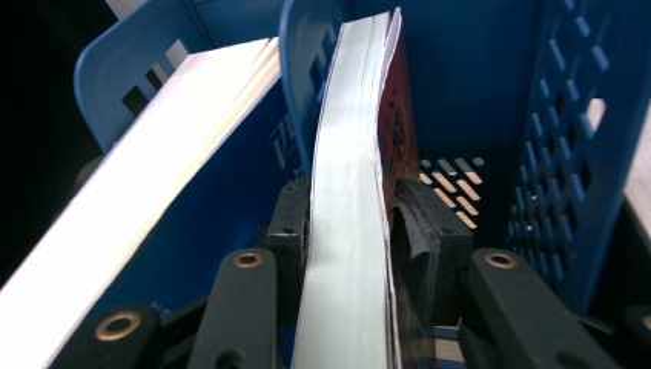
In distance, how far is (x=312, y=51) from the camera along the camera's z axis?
0.109m

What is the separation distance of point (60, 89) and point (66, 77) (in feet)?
0.244

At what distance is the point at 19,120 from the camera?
49.89 inches

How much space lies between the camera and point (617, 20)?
82 millimetres

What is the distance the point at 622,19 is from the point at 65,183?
1883 millimetres

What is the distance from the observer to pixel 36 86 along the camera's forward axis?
50.23 inches

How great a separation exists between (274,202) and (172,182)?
0.182 ft

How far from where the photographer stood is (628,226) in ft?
0.300

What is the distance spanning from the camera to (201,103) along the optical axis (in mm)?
132

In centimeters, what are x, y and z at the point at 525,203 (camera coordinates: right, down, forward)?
(10.7, 1.0, 17.7)

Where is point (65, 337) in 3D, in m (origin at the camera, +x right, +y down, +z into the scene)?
(-0.060, 0.035, 0.076)

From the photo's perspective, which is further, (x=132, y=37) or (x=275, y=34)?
(x=275, y=34)

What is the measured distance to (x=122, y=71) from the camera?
13.5cm

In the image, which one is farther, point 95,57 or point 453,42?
point 453,42

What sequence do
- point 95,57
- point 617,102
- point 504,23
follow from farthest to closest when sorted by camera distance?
point 504,23 > point 95,57 > point 617,102

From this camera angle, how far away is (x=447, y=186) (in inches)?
9.36

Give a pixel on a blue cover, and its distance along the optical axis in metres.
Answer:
(218,196), 0.115 metres

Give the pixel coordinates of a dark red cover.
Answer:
(398,125)
